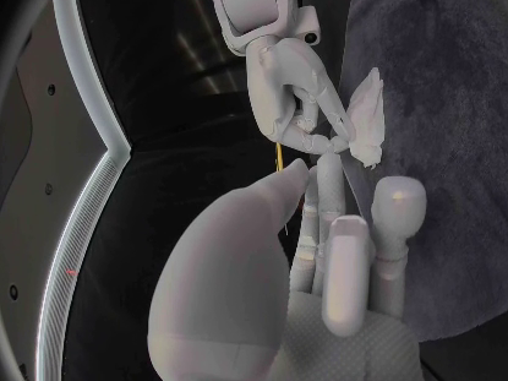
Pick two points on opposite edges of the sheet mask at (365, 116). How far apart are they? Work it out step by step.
Real span: about 9.3 cm
Edges: (364, 80), (367, 167)
Span in the image = sqrt((367 - 364)^2 + (167 - 80)^2) = 87 px
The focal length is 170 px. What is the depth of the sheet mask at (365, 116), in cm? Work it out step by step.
Distance from the camera = focal length * real span / span in the image = 170 * 9.3 / 87 = 18.2 cm
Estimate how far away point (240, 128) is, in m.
1.139
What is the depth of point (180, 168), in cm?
100.6
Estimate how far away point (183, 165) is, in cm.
101.4
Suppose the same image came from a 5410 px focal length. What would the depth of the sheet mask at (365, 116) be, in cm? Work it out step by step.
Distance from the camera = focal length * real span / span in the image = 5410 * 9.3 / 87 = 578.3 cm
